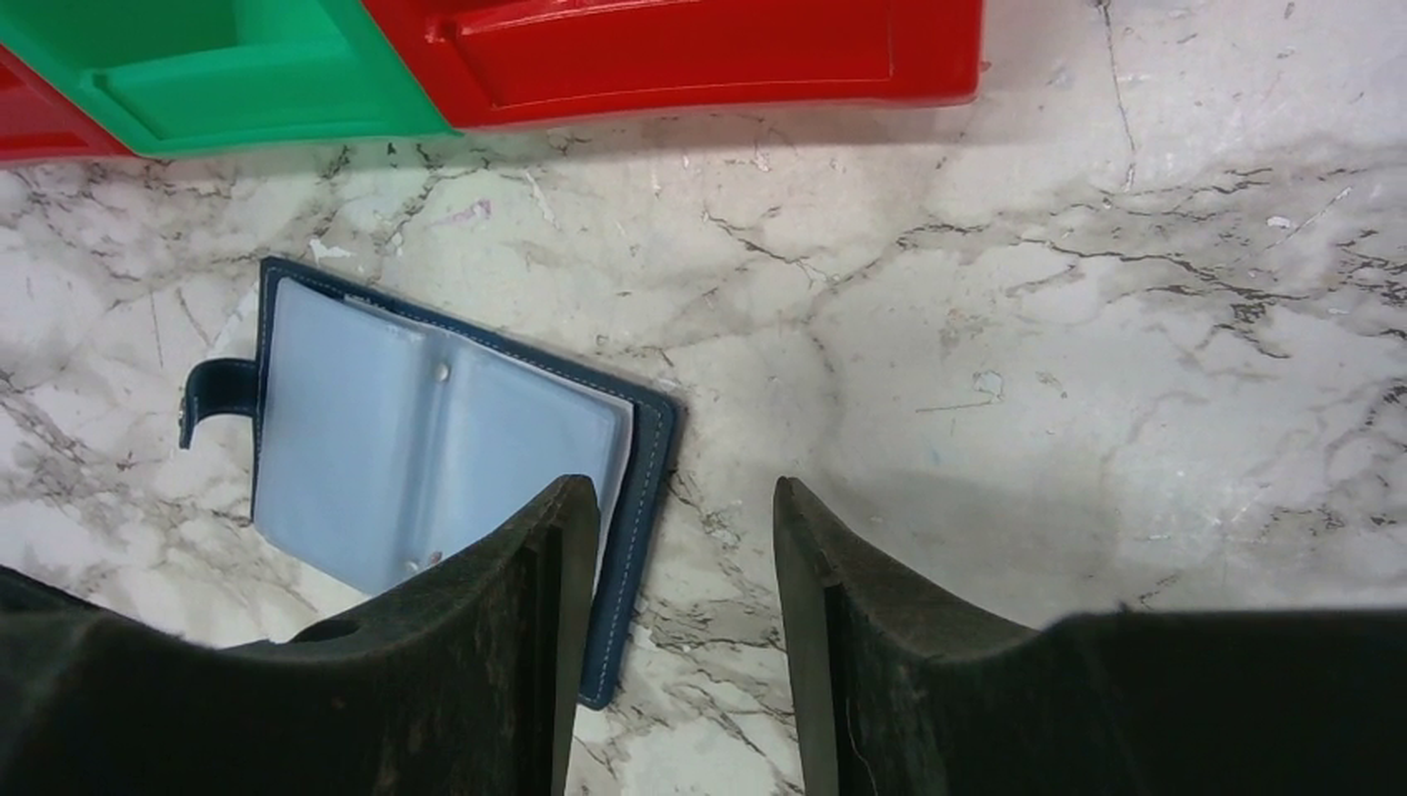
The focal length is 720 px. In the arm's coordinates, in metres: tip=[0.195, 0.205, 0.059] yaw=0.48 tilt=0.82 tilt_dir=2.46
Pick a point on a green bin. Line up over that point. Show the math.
Green bin: at (203, 75)
Spot straight below the gripper: (757, 450)
Offset right in the image ≈ -0.131 m
Offset up in the image ≈ 0.099 m
Image right, in the arm's axes = (cos(yaw), sin(yaw)) = (cos(0.48), sin(0.48)) = (0.887, 0.462)
Image up, in the arm's axes = (-sin(yaw), cos(yaw)) = (-0.462, 0.887)
Move = offset right × image right + offset up × image up = -0.131 × (0.887, 0.462) + 0.099 × (-0.462, 0.887) = (-0.162, 0.027) m
New position = tip + move = (0.195, 0.205) + (-0.162, 0.027) = (0.033, 0.232) m
Length of the move = √((-0.162)² + 0.027²) = 0.164 m
Lined up already (within 0.02 m)? 0.164 ≥ 0.02, so no
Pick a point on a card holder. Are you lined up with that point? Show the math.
Card holder: at (417, 415)
Spot straight below the gripper: (757, 450)
Offset right in the image ≈ -0.105 m
Offset up in the image ≈ 0.006 m
Image right, in the arm's axes = (cos(yaw), sin(yaw)) = (cos(0.48), sin(0.48)) = (0.887, 0.462)
Image up, in the arm's axes = (-sin(yaw), cos(yaw)) = (-0.462, 0.887)
Move = offset right × image right + offset up × image up = -0.105 × (0.887, 0.462) + 0.006 × (-0.462, 0.887) = (-0.096, -0.043) m
New position = tip + move = (0.195, 0.205) + (-0.096, -0.043) = (0.099, 0.162) m
Length of the move = √((-0.096)² + (-0.043)²) = 0.105 m
Lined up (within 0.02 m)? 0.105 ≥ 0.02, so no
